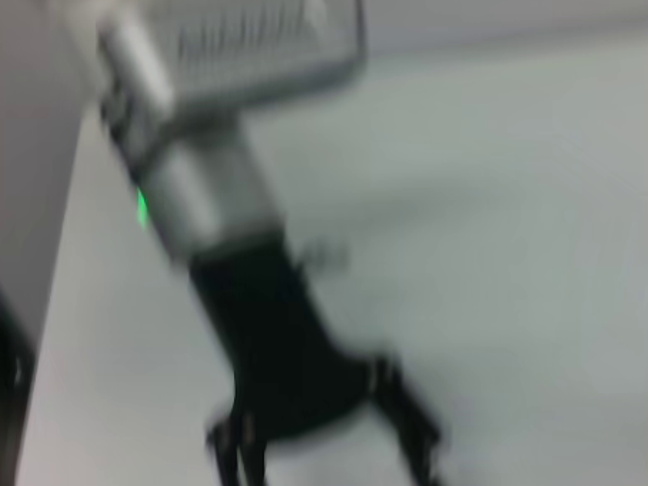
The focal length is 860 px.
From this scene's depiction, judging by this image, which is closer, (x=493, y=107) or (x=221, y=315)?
(x=221, y=315)

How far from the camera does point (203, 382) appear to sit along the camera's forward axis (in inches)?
19.91

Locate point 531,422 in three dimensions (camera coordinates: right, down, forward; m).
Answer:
(0.111, 0.096, 0.456)

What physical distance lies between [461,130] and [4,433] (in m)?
1.146

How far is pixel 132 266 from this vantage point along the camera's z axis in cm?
58.9

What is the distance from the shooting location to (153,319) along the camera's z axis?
0.549m

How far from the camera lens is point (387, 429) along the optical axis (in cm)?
46.3

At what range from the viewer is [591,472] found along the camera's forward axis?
0.428 metres

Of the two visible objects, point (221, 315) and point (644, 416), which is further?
point (644, 416)

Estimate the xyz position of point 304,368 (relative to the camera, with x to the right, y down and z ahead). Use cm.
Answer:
(-0.8, 5.2, 35.9)

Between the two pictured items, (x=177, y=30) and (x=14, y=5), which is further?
(x=14, y=5)

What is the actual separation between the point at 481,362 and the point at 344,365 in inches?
5.82

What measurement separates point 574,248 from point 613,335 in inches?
3.03

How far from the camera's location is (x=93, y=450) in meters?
0.480

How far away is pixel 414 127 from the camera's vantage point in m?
0.672

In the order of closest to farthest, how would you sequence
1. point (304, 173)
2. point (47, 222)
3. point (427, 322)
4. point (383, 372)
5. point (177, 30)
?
1. point (177, 30)
2. point (383, 372)
3. point (427, 322)
4. point (304, 173)
5. point (47, 222)

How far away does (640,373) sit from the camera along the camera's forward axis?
470 mm

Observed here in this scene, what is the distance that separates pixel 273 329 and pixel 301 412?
0.121 ft

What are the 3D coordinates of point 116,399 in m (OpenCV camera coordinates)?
(-0.119, 0.090, 0.505)

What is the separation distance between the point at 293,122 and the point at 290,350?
1.208 ft

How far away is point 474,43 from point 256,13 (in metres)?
0.446

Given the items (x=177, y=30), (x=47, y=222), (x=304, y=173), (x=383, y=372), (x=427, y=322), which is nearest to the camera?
(x=177, y=30)

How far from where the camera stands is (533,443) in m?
0.445
